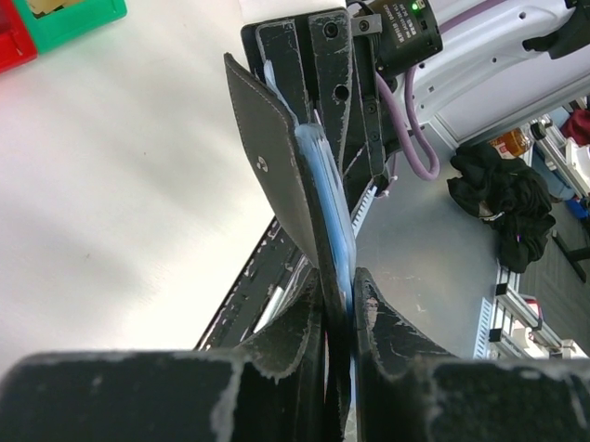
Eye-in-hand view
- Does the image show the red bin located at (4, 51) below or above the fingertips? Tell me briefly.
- The red bin located at (4, 51) appears above the fingertips in the image.
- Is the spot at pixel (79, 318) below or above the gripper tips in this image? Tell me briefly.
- In the image, the spot at pixel (79, 318) is below the gripper tips.
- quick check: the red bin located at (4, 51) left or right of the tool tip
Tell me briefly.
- From what I can see, left.
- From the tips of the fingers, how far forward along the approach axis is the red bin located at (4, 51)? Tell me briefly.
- Estimated 28.2 cm.
